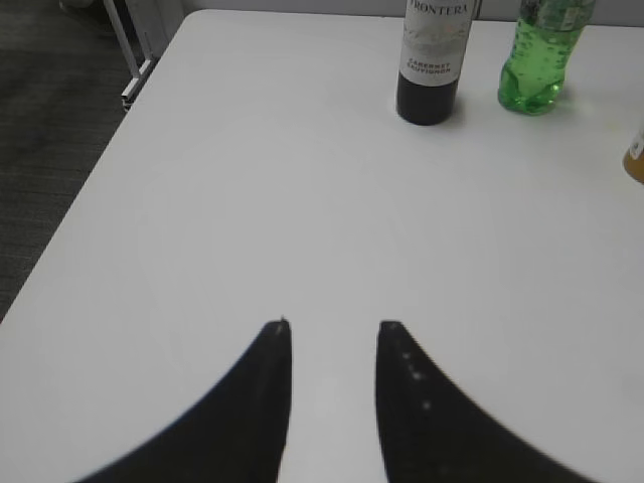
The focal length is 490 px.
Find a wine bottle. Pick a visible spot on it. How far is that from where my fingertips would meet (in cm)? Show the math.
Where the fingertips would meet: at (333, 360), depth ≈ 12.0 cm
Wine bottle: at (433, 60), depth ≈ 45.2 cm
Ahead = object depth − fingertip depth = 45.2 − 12.0 = 33.2 cm
Right of the fingertips ≈ 9.7 cm
Down from the fingertips ≈ -18.4 cm
Distance = √(ahead² + right² + down²) = √(33.2² + 9.7² + (-18.4)²) = 39.2 cm
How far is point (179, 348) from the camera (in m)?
0.371
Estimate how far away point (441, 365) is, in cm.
35.3
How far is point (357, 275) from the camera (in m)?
0.407
